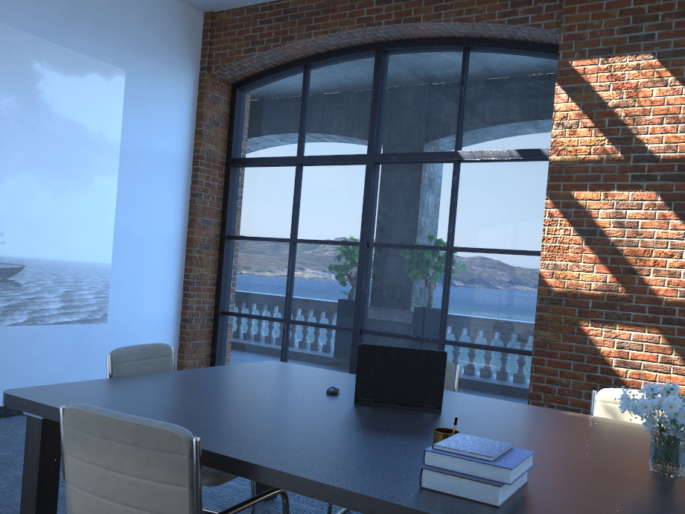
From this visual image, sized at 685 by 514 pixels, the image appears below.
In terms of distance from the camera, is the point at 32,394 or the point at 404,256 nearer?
the point at 32,394

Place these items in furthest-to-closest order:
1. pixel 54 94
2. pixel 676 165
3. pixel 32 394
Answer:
pixel 54 94 → pixel 676 165 → pixel 32 394

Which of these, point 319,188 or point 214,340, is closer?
point 319,188

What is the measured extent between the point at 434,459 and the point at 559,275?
342 cm

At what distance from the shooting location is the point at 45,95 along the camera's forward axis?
5.51 meters

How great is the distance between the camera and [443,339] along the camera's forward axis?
5.88 m

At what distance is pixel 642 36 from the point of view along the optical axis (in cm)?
476

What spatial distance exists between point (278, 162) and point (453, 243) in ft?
6.94

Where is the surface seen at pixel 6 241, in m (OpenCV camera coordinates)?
(-2.69, -0.12, 5.27)

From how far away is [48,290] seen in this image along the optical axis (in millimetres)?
5603

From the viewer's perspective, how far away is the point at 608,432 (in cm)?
278

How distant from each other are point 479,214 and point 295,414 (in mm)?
3614

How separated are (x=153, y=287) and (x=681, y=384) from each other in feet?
15.6

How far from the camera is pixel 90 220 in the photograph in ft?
19.5

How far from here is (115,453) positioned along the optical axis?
6.27 ft

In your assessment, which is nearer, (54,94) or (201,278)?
(54,94)

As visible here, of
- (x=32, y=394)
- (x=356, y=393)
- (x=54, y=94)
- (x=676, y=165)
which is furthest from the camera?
(x=54, y=94)

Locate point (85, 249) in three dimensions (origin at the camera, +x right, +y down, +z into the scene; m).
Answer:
(-2.30, -0.07, 5.90)

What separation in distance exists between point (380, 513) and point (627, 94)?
4084 millimetres

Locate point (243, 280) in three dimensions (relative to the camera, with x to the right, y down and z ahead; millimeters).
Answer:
(-1071, 256, 7146)

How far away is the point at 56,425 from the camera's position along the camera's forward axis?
264cm

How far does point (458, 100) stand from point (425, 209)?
100 cm

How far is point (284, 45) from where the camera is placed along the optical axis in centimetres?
650
